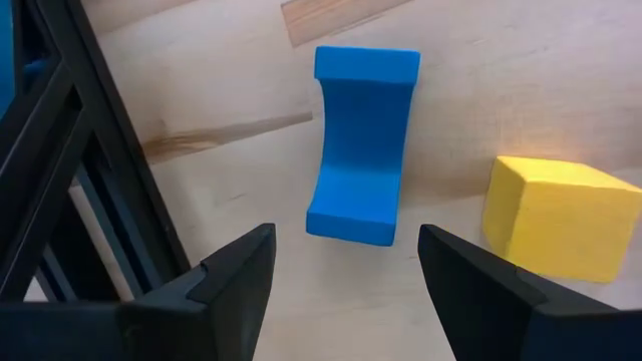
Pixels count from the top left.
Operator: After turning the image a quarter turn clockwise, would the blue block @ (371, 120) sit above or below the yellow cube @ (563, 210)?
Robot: Above
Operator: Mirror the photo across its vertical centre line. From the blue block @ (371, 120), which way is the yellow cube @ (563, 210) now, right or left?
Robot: Left
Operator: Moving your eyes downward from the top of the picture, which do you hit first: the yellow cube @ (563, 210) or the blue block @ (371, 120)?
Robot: The blue block
